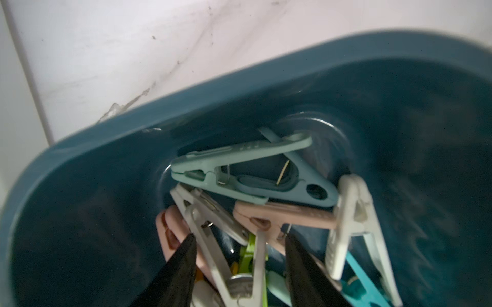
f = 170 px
[request] In the camera view, is neither 'the gripper is right of the white clothespin located at 354,211' nor 'the white clothespin located at 354,211 is left of the gripper' false?
[reply] no
[request] Pushing the dark teal bin located at 94,209 from its right side in the image, would it travel toward the middle or the edge of the photo?
[reply] the edge
[request] Imagine arms parked at each side of the frame. Which arm, right or left, would need to stretch more to reach the dark teal bin located at 94,209?
[reply] right
